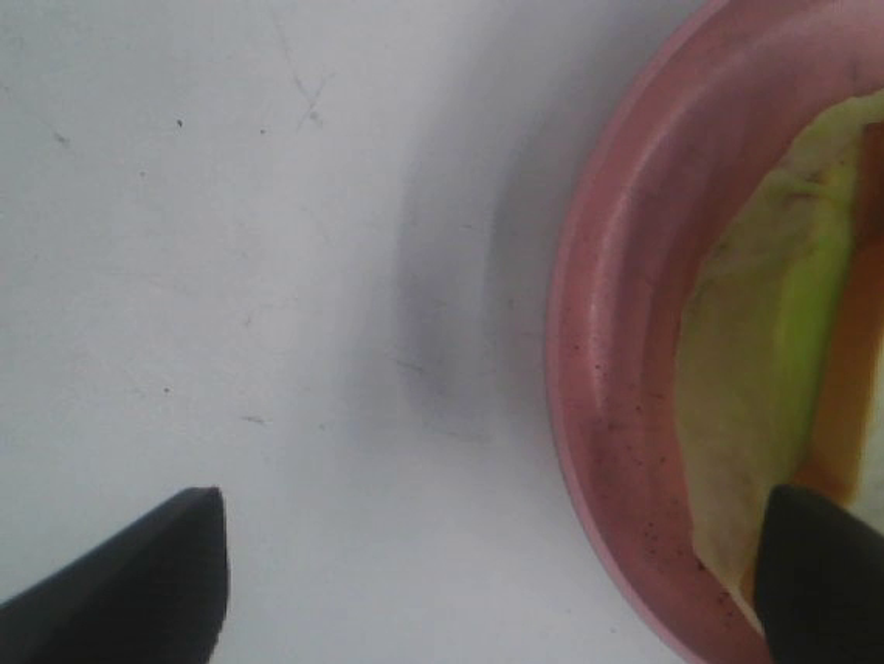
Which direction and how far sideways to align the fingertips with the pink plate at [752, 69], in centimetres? 6.9 centimetres right
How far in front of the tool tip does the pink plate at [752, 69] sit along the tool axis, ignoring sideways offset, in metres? 0.113 metres
